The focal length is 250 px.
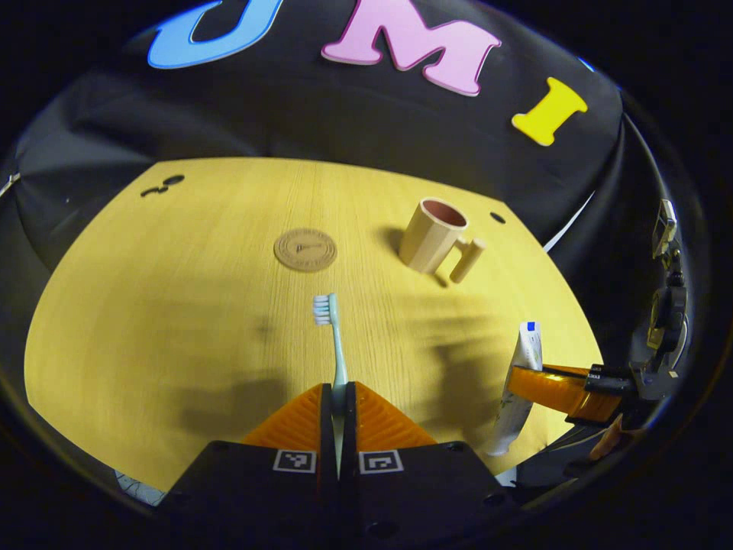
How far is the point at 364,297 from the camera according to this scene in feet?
1.012

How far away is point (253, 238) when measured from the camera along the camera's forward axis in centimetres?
33.0

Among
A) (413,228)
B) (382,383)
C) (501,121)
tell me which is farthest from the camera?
(501,121)

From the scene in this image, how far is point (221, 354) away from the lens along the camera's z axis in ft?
0.663

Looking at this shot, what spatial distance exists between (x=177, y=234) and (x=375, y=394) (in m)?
0.371

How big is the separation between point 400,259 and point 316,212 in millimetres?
176

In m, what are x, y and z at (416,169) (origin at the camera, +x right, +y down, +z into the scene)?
(0.144, -0.328, 0.611)

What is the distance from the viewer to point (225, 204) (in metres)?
0.370

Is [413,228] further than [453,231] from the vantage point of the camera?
Yes

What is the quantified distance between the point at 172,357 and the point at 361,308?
0.228m

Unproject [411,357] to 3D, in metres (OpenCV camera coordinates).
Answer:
(0.054, 0.106, 0.263)

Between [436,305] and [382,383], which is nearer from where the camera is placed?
[382,383]

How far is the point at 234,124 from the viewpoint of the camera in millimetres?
408

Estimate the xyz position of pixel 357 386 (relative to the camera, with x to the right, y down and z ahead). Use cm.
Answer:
(-0.4, 7.4, 13.1)

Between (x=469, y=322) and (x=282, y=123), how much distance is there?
0.591 meters

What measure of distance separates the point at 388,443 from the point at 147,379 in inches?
9.62

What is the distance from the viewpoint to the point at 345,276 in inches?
12.87

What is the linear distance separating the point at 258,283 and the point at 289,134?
1.457 feet

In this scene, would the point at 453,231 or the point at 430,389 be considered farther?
the point at 453,231

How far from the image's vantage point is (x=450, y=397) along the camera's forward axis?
235 mm

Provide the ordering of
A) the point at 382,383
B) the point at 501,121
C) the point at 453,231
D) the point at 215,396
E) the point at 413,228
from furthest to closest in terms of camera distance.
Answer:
1. the point at 501,121
2. the point at 413,228
3. the point at 453,231
4. the point at 382,383
5. the point at 215,396

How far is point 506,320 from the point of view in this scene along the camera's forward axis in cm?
35.1

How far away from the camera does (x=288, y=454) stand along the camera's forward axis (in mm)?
57
